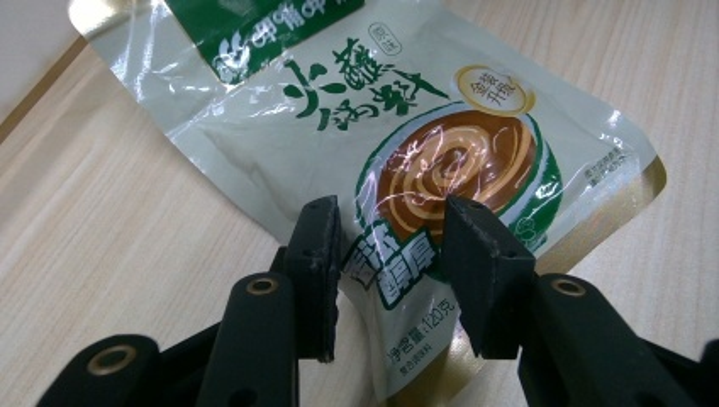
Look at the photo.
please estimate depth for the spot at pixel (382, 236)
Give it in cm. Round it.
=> 11 cm.
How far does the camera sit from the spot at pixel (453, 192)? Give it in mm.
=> 112 mm.
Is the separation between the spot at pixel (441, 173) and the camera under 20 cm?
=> Yes.
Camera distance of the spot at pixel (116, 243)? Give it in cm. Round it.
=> 13 cm.
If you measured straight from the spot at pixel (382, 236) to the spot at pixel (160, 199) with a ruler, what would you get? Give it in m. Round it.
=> 0.09 m.
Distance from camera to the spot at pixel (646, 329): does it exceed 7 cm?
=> Yes.
